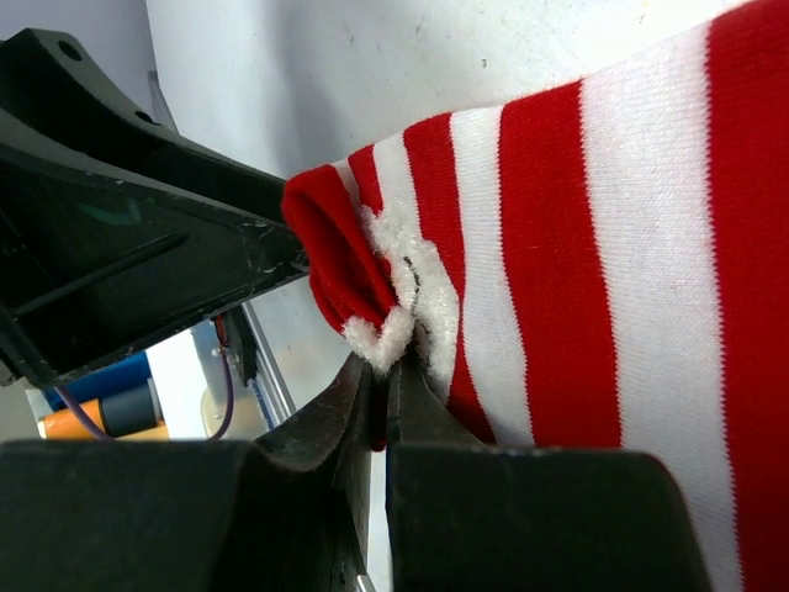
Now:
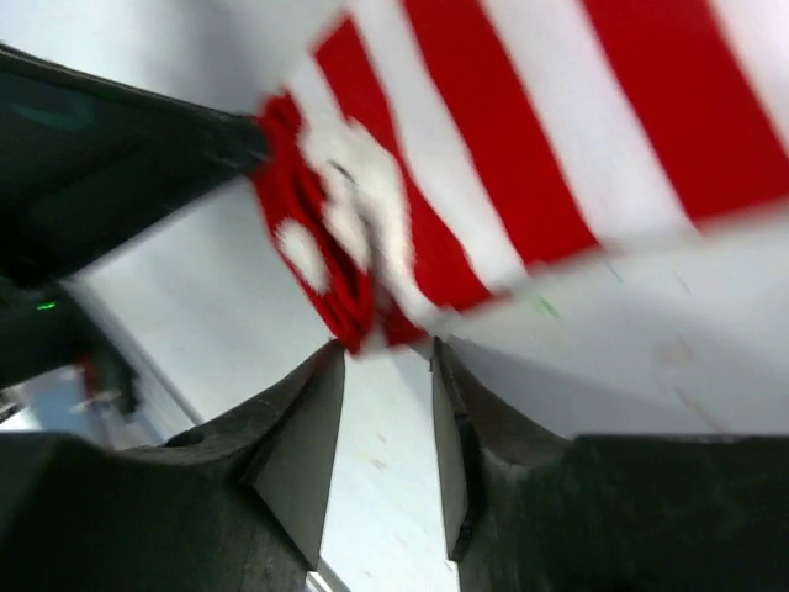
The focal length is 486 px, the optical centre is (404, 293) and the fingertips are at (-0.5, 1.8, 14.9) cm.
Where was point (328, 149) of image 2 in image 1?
[396, 238]
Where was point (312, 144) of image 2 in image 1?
[381, 225]
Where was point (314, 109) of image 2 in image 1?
[392, 190]
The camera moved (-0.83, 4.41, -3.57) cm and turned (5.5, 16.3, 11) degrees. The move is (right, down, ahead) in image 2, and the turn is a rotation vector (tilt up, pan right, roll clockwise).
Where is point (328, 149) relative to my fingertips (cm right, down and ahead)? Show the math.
Same point in image 1: (396, 238)
Lens distortion: small
Corrected for the turn = (396, 238) rotated by (-5.5, -16.3, -11) degrees = (248, 300)
Shift in y = 300 - 149 = 151 px
Pixels from centre = 300 - 293 = 7 px
Depth = (focal length × move down - pixels from centre × move ahead) / shift = (486 × 4.41 - 7 × (-3.57)) / 151 = (2143.26 - (-24.99)) / 151 = 2168.25 / 151 = 14.4 cm
Right of the camera = (x - centre x) × depth / focal length = (328 - 404) × 14.4 / 486 = -2.3 cm
Down from the camera = (y - centre y) × depth / focal length = (149 - 293) × 14.4 / 486 = -4.3 cm
Offset = (right, down, depth) - fingertips = (-2.3, -4.3, 14.4) - (-0.5, 1.8, 14.9) = (-1.8, -6.1, -0.5) cm
Is that point where the fingertips would close? no
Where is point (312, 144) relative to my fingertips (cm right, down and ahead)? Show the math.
Same point in image 1: (381, 225)
Lens distortion: small
Corrected for the turn = (381, 225) rotated by (-5.5, -16.3, -11) degrees = (229, 289)
Shift in y = 289 - 144 = 145 px
Pixels from centre = 289 - 293 = -4 px
Depth = (focal length × move down - pixels from centre × move ahead) / shift = (486 × 4.41 - (-4) × (-3.57)) / 145 = (2143.26 - 14.28) / 145 = 2128.98 / 145 = 14.7 cm
Right of the camera = (x - centre x) × depth / focal length = (312 - 404) × 14.7 / 486 = -2.8 cm
Down from the camera = (y - centre y) × depth / focal length = (144 - 293) × 14.7 / 486 = -4.5 cm
Offset = (right, down, depth) - fingertips = (-2.8, -4.5, 14.7) - (-0.5, 1.8, 14.9) = (-2.3, -6.3, -0.2) cm
Is that point where the fingertips would close? no
